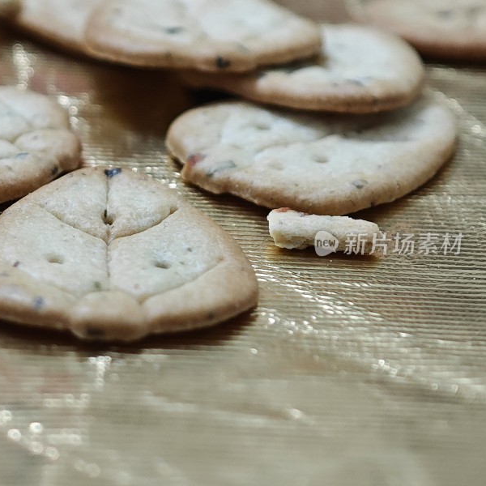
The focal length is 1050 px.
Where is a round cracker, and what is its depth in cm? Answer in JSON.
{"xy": [312, 154], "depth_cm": 18.5}
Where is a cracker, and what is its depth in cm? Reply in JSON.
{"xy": [107, 260], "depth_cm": 16.3}
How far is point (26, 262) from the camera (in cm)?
15.9
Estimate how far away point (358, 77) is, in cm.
19.6
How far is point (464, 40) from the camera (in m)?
0.227
